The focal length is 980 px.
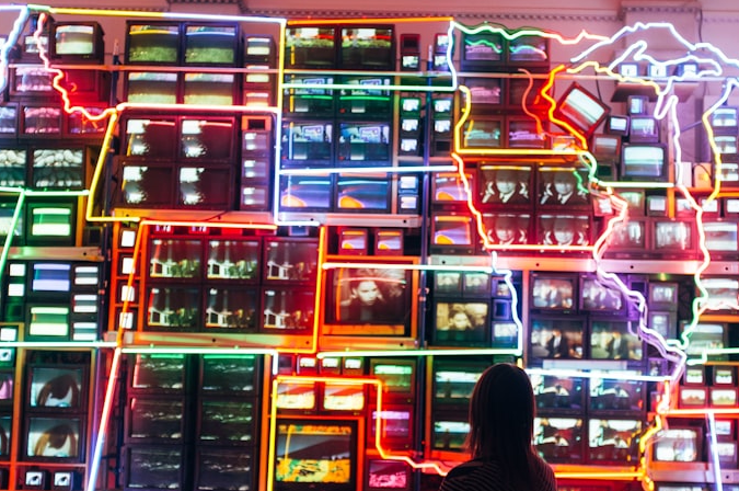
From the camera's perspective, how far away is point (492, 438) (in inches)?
97.8

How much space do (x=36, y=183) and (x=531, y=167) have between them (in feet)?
9.44

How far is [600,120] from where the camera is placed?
18.7ft

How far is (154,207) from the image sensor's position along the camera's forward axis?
5.66 meters

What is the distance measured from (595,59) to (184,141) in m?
3.01

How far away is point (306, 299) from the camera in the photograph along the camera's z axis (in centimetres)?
553

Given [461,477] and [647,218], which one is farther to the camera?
[647,218]

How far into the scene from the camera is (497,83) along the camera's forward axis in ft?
19.0

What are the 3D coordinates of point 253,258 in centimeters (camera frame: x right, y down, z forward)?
(-65, 7, 557)

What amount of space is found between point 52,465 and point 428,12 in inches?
156

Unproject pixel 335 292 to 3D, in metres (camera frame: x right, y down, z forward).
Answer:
(-0.19, 0.27, 5.59)

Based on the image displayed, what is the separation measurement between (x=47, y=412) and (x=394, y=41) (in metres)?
2.94

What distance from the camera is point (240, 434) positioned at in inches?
217

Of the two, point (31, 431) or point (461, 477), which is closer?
point (461, 477)

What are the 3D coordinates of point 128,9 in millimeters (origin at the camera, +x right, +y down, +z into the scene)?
(-1719, -1683, 7167)

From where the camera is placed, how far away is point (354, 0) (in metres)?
7.14

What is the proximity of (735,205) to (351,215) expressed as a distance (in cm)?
225

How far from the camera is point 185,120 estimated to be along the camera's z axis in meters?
5.76

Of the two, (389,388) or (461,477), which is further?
(389,388)

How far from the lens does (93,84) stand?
5.89 meters

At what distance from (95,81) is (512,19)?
9.71ft
